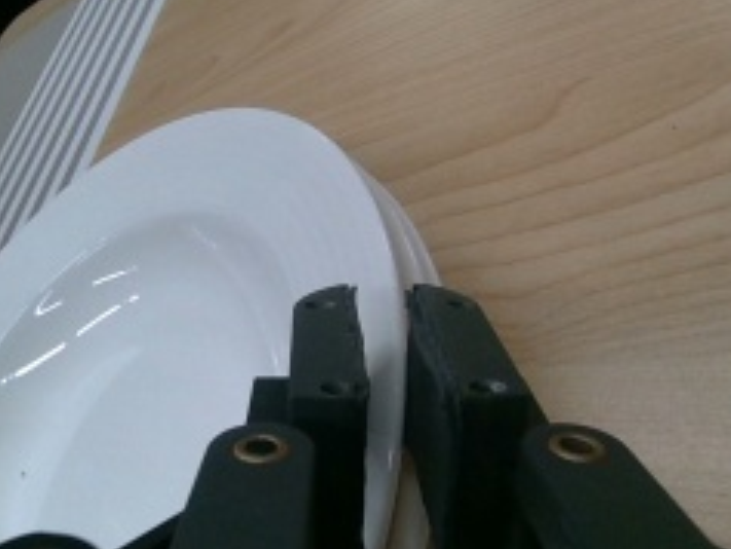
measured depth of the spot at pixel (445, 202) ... 8 in
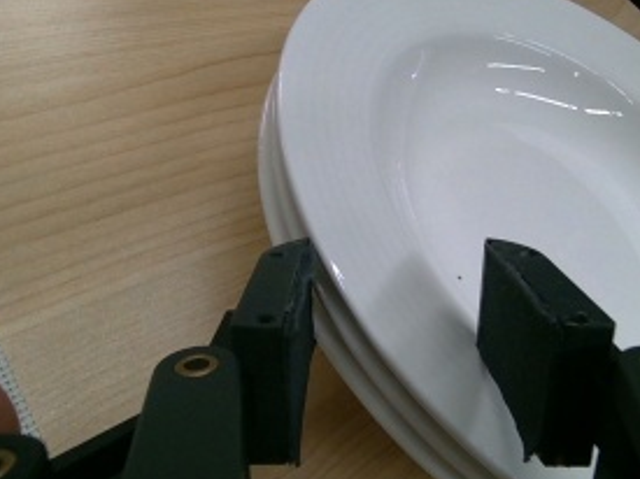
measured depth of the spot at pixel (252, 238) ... 6 in
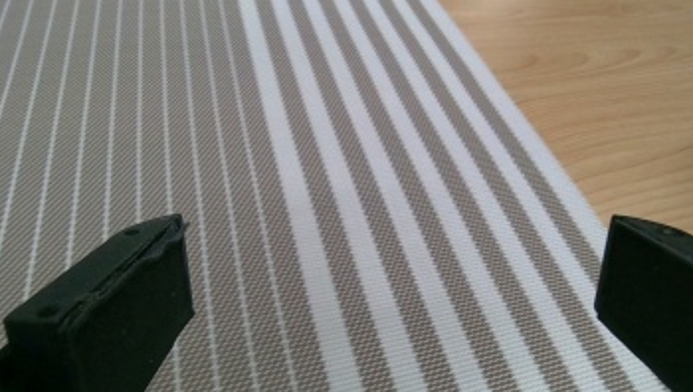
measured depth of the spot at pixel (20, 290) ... 6 in
